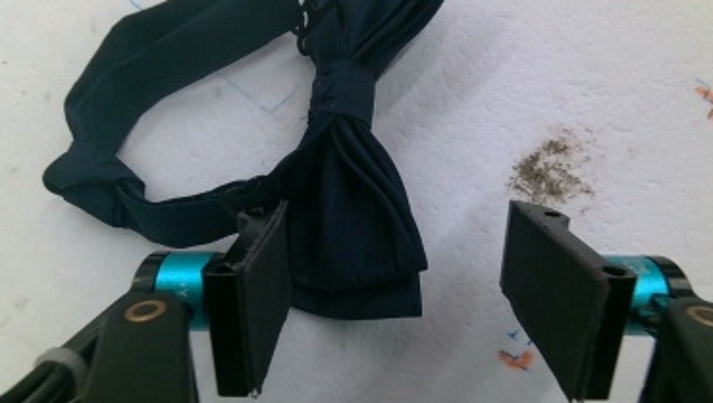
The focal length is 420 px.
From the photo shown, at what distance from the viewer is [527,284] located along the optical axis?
87mm

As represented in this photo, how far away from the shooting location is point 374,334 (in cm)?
11.8

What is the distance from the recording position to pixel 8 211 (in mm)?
137

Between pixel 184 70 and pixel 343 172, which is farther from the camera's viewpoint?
pixel 184 70

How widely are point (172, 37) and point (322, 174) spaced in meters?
0.073

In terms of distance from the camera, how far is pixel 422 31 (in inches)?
5.55

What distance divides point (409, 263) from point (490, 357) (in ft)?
0.148

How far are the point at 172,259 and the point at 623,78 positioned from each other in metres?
0.139

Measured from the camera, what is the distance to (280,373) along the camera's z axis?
0.118 m

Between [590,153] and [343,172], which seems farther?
[590,153]

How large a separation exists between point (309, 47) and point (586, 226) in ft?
0.312

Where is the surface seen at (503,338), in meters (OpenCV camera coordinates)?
(0.041, 0.038, 0.115)

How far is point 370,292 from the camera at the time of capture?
0.347 feet

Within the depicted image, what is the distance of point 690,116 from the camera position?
0.127 meters

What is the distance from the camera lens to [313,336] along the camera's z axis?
0.119 m

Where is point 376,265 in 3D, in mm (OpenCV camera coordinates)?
(5, 15, 97)

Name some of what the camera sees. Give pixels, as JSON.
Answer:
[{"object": "navy bow tie", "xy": [353, 211]}]

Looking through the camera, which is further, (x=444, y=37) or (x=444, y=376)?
(x=444, y=37)
